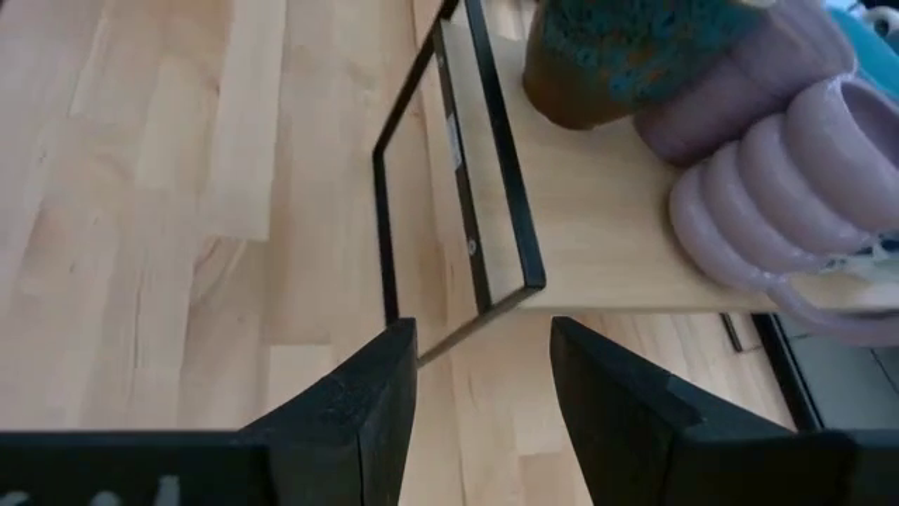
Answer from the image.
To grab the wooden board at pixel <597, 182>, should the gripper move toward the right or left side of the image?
Right
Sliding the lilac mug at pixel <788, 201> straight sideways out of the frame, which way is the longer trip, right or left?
Left
